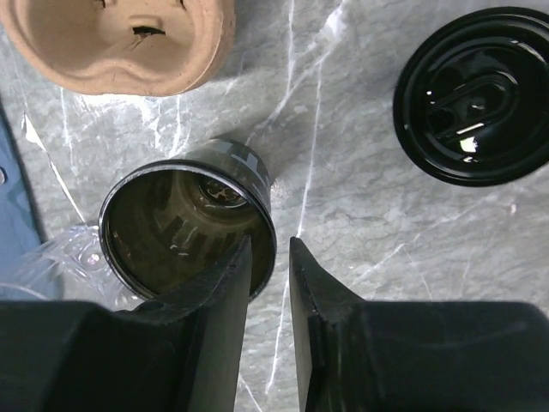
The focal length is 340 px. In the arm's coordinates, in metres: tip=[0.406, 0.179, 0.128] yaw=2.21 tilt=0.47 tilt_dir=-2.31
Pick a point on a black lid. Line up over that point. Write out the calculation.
Black lid: pixel (472, 102)
Spot straight below the gripper: (290, 168)
Offset right in the picture ≈ 0.107 m
Offset up in the picture ≈ 0.051 m
Picture right, in the arm's axes = (cos(yaw), sin(yaw)) = (cos(2.21), sin(2.21)) = (-0.597, 0.803)
Picture up, in the arm's axes = (-sin(yaw), cos(yaw)) = (-0.803, -0.597)
Move = offset right · picture right + offset up · picture up = 0.107 · (-0.597, 0.803) + 0.051 · (-0.803, -0.597) = (-0.105, 0.055) m
Goal = tip + move = (0.406, 0.179) + (-0.105, 0.055) = (0.301, 0.234) m
Distance to move = √((-0.105)² + 0.055²) = 0.119 m
Lined up to begin with (within 0.02 m)? 0.119 ≥ 0.02, so no
